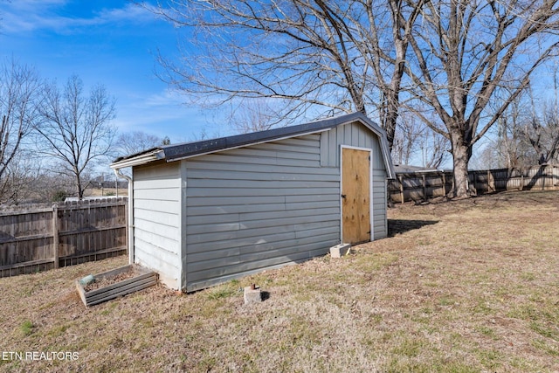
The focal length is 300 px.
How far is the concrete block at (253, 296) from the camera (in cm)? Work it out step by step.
Opposite edges: (243, 295), (261, 295)
Physical span ~ 22.1 cm
Apparent span = 261 - 243 = 18 px
Distance from the camera = focal length * physical span / apparent span = 300 * 22.1 / 18 = 368.3 cm
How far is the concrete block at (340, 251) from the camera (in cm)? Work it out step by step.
Opposite edges: (329, 254), (351, 247)
Physical span ~ 40.6 cm
Apparent span = sqrt((351 - 329)**2 + (254 - 247)**2) = 23 px
Distance from the camera = focal length * physical span / apparent span = 300 * 40.6 / 23 = 529.6 cm
